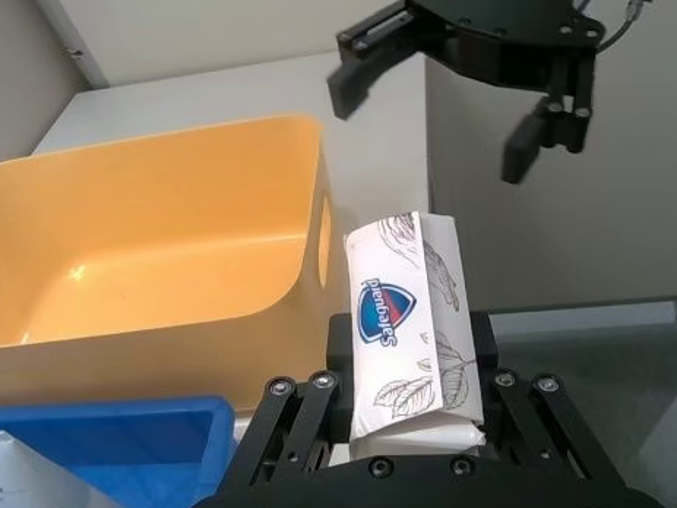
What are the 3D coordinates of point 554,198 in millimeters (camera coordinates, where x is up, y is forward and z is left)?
(98, 989, -382)

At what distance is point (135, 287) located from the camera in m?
0.509

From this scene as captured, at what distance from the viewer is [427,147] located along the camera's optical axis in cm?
59.7

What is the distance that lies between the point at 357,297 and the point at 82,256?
0.439 m

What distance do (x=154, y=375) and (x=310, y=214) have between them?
134 mm

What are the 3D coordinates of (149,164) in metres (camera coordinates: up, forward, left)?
(0.067, 0.448, 0.141)

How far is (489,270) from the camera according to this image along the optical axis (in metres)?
1.143

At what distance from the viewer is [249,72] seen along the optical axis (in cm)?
81.9

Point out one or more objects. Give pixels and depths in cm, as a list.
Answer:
- grey floor (623,375): 116.5 cm

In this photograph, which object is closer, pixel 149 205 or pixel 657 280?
pixel 149 205

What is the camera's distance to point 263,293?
0.469 metres

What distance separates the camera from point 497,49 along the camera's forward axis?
0.231m

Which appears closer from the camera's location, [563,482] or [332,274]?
[563,482]

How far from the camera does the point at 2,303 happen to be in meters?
0.485

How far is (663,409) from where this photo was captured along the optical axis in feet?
3.582

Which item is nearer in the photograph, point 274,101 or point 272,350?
point 272,350

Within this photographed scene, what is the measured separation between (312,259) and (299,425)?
0.696 feet

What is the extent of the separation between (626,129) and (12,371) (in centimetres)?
87.7
